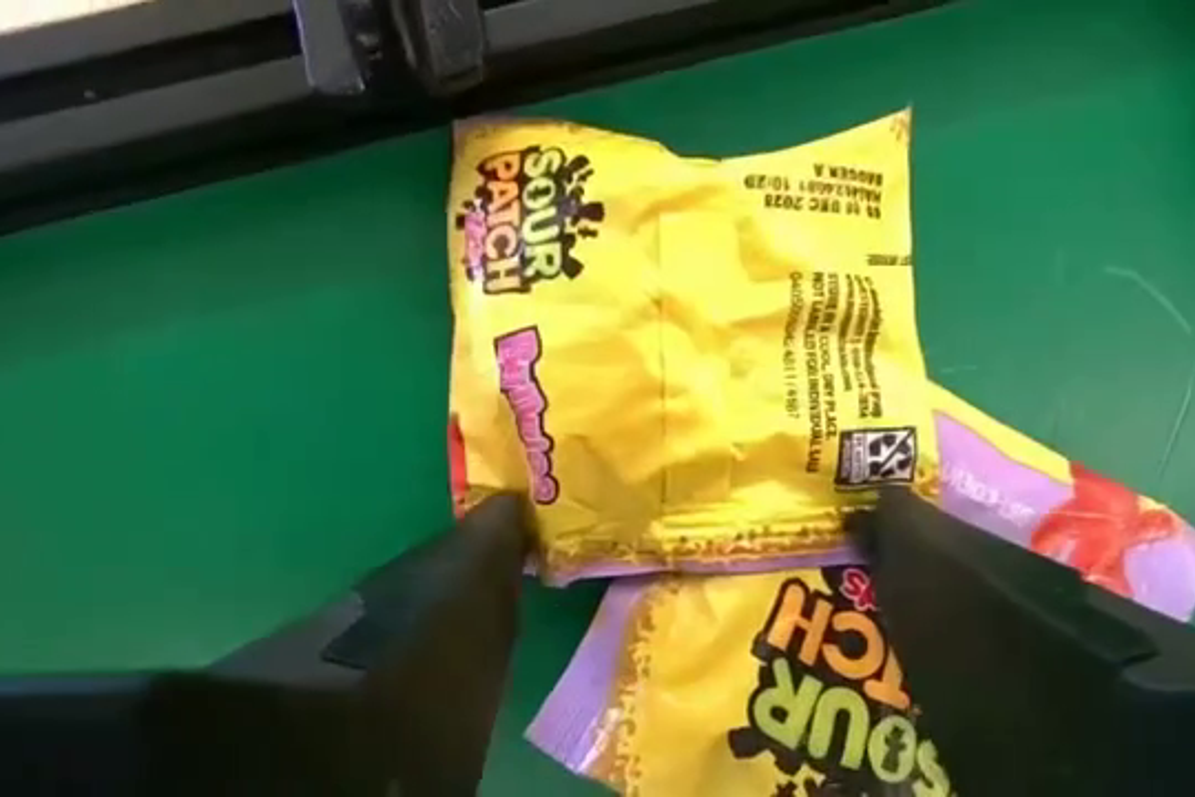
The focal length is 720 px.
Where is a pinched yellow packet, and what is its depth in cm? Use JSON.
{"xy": [691, 361], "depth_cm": 10.1}
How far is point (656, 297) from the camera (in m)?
0.10
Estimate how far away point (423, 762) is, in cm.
6.5
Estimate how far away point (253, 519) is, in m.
0.12
